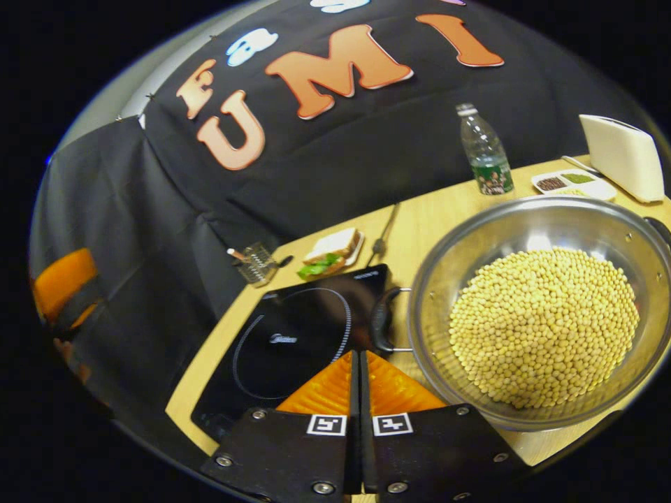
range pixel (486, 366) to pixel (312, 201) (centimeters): 69.1
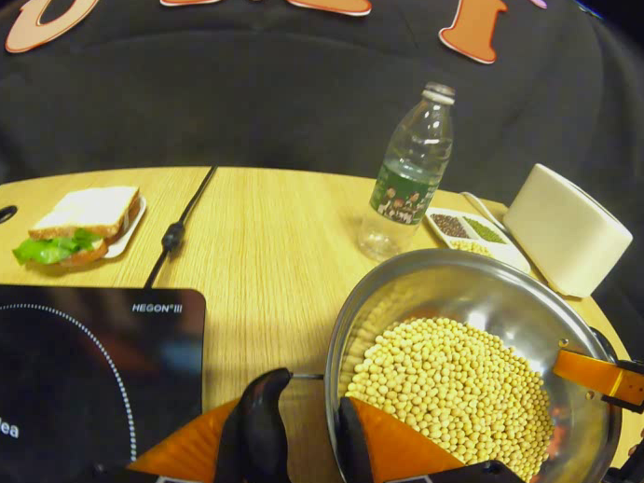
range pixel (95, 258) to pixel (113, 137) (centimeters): 33.4
